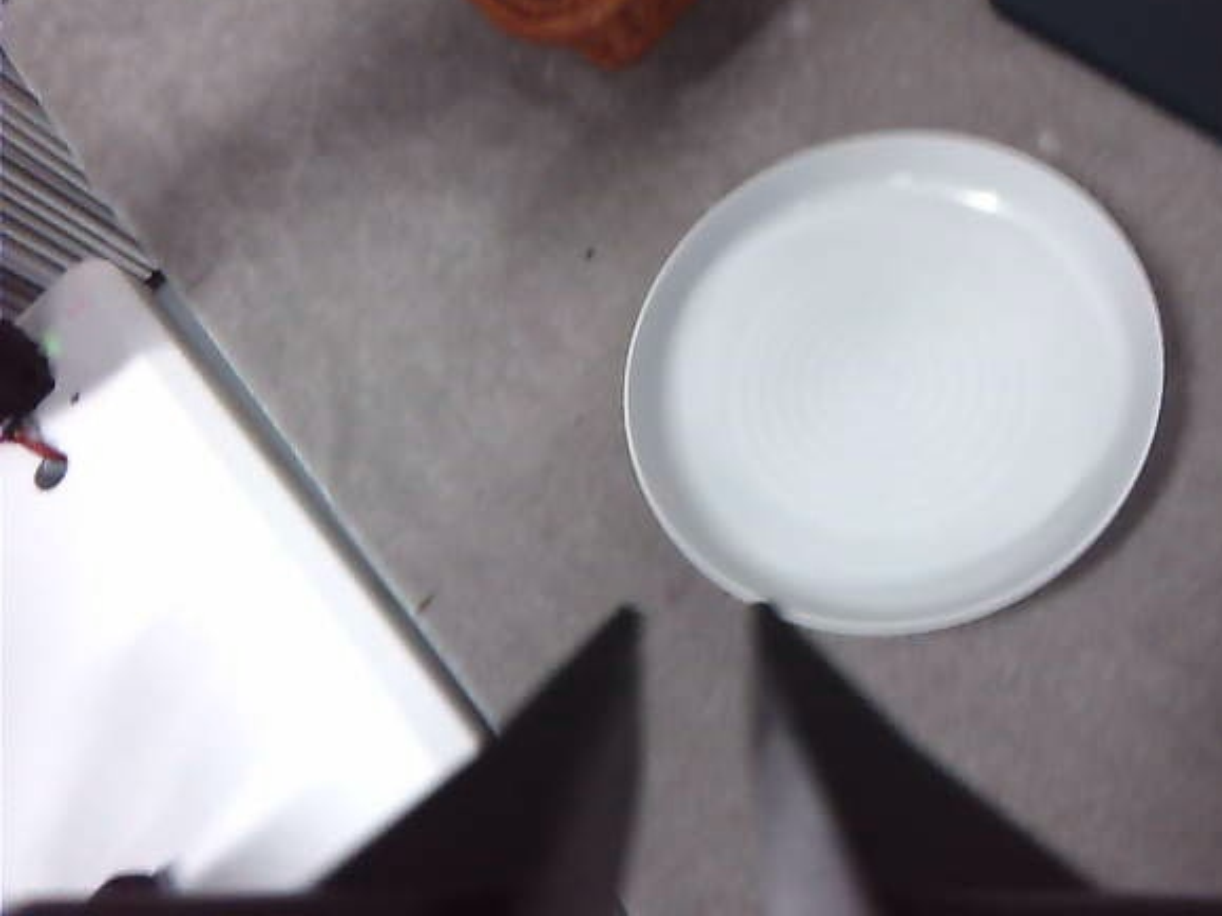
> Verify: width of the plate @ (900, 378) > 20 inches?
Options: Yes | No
No
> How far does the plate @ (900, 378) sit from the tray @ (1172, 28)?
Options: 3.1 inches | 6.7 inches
6.7 inches
